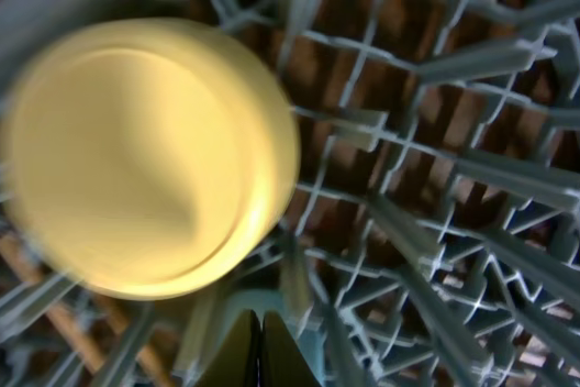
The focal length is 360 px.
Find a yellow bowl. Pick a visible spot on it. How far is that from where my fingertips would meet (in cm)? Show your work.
Where the fingertips would meet: at (256, 327), depth ≈ 9.5 cm
Yellow bowl: at (148, 142), depth ≈ 11.7 cm
Forward = object depth - fingertip depth = 11.7 - 9.5 = 2.2 cm
Right of the fingertips ≈ -3.5 cm
Down from the fingertips ≈ -5.3 cm
Total distance = √(forward² + right² + down²) = √(2.2² + (-3.5)² + (-5.3)²) = 6.7 cm
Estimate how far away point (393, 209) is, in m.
0.182
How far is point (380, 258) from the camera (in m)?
0.227
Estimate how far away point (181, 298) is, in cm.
23.4
